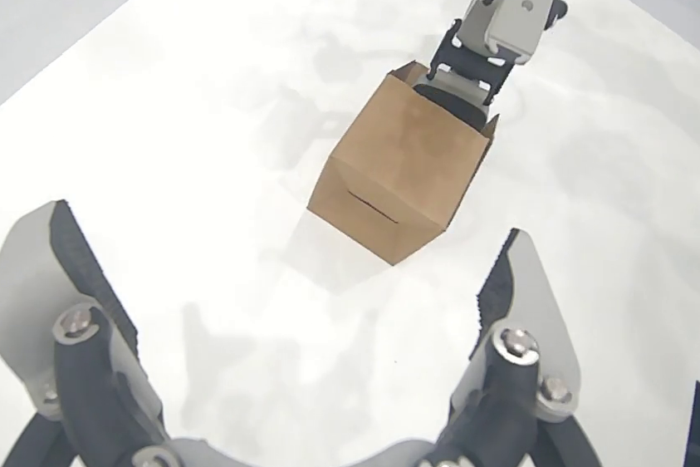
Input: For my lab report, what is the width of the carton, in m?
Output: 0.081 meters.
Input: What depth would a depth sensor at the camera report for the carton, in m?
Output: 0.238 meters.
